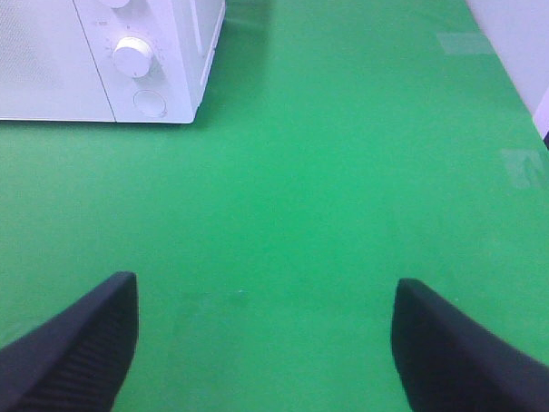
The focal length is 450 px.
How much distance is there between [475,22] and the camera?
0.68m

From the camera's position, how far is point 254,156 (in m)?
0.50

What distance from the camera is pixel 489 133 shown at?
0.53m

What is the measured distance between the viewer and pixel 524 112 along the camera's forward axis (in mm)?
548

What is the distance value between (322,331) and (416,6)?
56.0cm

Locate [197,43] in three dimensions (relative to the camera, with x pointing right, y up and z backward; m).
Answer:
(-0.088, 0.186, -0.512)

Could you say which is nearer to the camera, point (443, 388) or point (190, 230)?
point (443, 388)

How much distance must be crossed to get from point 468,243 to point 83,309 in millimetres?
404

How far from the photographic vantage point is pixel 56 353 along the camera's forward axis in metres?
0.07

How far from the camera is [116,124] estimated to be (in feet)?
1.77

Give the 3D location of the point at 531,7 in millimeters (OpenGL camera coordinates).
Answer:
(308, 238, -544)

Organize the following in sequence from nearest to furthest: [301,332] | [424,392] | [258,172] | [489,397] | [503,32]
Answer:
[489,397] → [424,392] → [301,332] → [258,172] → [503,32]

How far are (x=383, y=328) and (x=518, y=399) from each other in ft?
1.04

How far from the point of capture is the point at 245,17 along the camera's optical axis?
2.287 ft

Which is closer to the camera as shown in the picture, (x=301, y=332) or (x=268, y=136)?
(x=301, y=332)

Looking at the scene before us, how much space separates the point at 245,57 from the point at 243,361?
422mm

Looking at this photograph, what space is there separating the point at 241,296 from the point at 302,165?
167 millimetres

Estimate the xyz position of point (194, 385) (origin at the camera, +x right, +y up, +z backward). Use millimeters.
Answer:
(-61, -136, -353)

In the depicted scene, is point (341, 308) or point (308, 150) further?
point (308, 150)

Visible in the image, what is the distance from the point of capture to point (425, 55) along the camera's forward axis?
62.4 cm

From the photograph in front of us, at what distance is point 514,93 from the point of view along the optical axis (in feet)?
1.87

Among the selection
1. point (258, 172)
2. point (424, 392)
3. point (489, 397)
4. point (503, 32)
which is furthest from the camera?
point (503, 32)

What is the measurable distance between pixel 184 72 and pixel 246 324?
260 mm
